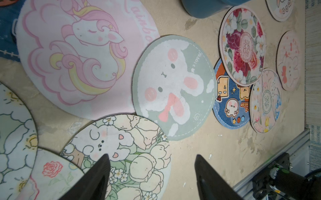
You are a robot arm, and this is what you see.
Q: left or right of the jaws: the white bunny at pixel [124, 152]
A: Left.
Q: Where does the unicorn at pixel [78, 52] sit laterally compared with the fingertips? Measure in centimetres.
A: Left by 10.0 centimetres.
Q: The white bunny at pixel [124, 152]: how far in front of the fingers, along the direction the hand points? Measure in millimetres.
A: About 57 millimetres.
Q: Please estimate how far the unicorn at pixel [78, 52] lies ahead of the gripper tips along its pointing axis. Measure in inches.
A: About 3.5 inches.
